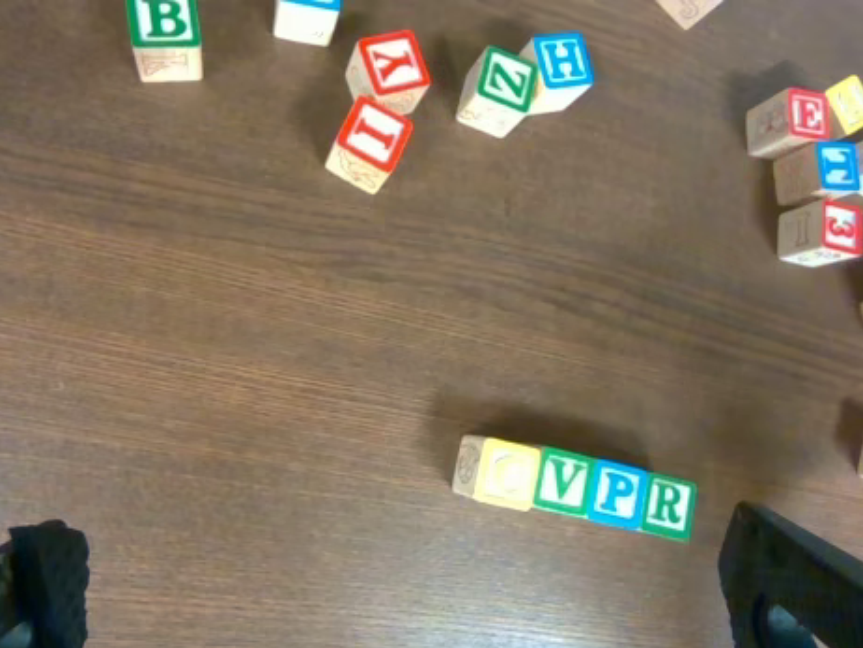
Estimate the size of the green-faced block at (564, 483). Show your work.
Real size ≈ 2.9 cm
Endpoints: (558, 513), (570, 454)
Size in pixels = √((570 - 558)² + (513 - 454)²) = 60 px
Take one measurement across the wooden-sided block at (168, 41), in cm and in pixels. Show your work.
Real size ≈ 2.9 cm
Endpoints: (133, 41), (200, 41)
Size in pixels = 200 - 133 = 67 px
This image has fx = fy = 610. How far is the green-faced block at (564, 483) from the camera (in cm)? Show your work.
Depth = focal length × real size / size in pixels = 610 × 2.9 / 60 = 29.5 cm
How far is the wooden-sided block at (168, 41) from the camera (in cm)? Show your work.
Depth = focal length × real size / size in pixels = 610 × 2.9 / 67 = 26.4 cm
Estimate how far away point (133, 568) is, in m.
0.27
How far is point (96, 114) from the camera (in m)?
0.29
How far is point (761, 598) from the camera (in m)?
0.09
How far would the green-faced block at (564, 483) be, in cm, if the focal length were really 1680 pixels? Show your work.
Depth = focal length × real size / size in pixels = 1680 × 2.9 / 60 = 81.2 cm
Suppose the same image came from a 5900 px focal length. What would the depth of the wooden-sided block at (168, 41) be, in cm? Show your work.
Depth = focal length × real size / size in pixels = 5900 × 2.9 / 67 = 255.4 cm
